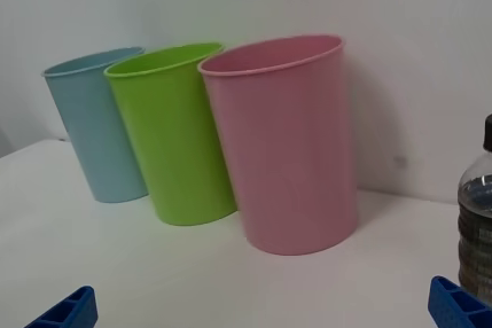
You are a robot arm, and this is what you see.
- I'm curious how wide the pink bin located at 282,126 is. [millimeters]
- around 139 millimeters
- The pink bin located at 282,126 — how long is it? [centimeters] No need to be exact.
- around 26 centimeters
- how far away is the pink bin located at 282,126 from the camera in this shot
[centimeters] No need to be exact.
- around 45 centimeters
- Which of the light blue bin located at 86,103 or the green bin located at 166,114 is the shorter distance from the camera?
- the green bin
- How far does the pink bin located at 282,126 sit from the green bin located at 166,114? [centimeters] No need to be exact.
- around 17 centimeters
